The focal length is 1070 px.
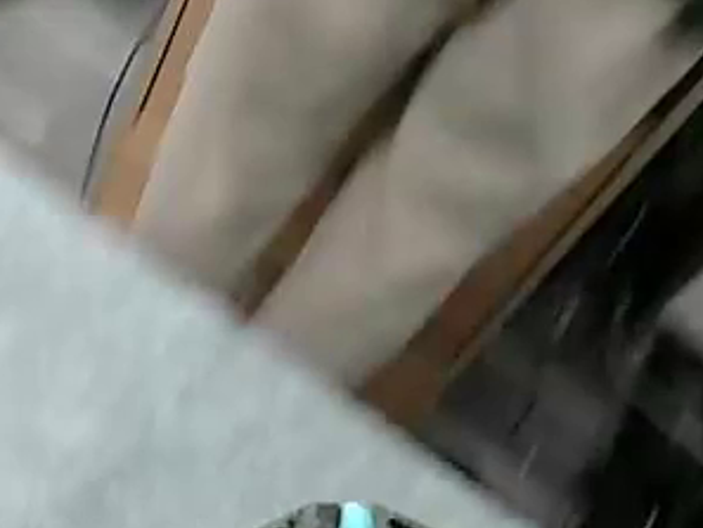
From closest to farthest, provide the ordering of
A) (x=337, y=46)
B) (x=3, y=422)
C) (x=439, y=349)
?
1. (x=3, y=422)
2. (x=337, y=46)
3. (x=439, y=349)

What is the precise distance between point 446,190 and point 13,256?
384 millimetres

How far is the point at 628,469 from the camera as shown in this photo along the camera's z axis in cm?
156.0

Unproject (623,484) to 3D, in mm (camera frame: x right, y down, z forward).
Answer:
(397, 320, 1536)

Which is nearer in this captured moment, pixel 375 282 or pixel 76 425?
pixel 76 425

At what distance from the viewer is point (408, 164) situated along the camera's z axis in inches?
34.48

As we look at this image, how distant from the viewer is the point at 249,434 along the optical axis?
1.811 ft

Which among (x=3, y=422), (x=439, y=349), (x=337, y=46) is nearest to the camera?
(x=3, y=422)

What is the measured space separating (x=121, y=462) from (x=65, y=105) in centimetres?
126.9

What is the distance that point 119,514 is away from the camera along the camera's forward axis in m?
0.490

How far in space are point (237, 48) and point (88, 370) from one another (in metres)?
0.380

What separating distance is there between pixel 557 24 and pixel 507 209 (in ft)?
0.557

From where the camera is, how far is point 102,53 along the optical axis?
1.823m

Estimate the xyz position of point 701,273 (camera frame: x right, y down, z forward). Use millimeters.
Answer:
(545, 14, 1659)

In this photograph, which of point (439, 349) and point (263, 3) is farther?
point (439, 349)

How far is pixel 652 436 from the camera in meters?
1.604

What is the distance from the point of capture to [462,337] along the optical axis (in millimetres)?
1226

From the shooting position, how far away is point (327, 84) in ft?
2.746

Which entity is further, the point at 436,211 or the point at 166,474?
the point at 436,211

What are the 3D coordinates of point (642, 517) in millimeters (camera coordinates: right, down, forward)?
(414, 359, 1493)

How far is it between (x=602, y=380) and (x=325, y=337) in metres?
0.850

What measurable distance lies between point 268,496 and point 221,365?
85mm

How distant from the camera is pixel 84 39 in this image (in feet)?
6.002
